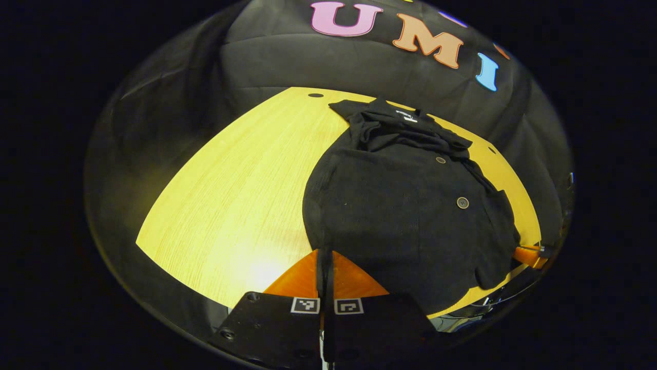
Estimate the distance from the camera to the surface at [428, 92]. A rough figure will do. 20 inches.
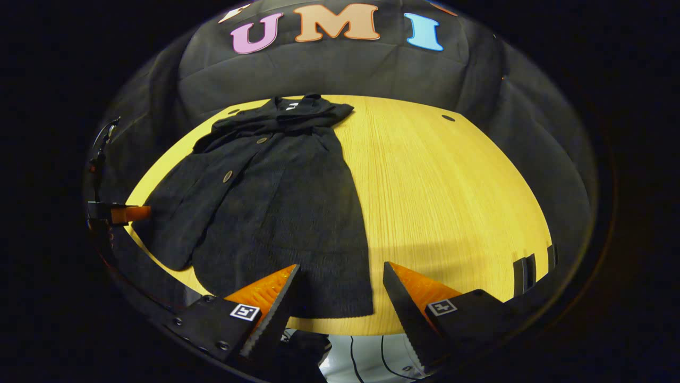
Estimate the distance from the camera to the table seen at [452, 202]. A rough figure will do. 8 inches.
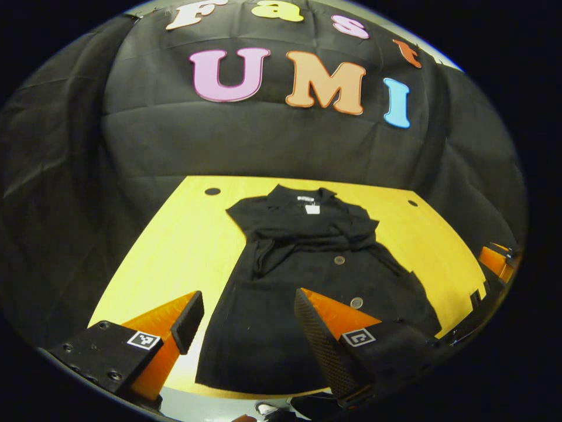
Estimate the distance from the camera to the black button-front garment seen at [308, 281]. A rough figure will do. 12 inches.
